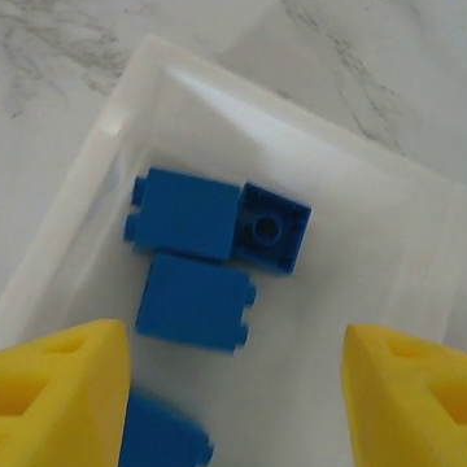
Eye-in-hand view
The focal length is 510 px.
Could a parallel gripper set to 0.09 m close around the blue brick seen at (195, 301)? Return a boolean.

True

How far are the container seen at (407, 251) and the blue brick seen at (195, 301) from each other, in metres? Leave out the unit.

0.081

